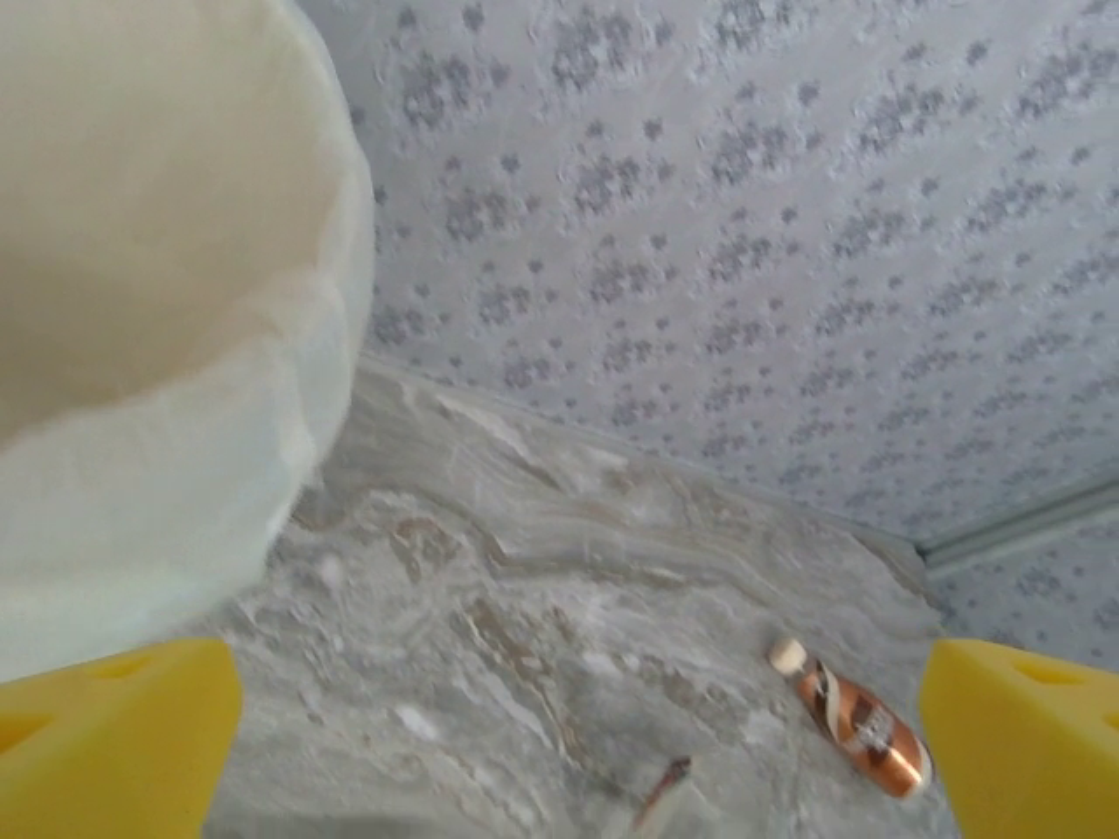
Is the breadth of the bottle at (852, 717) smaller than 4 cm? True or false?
False.
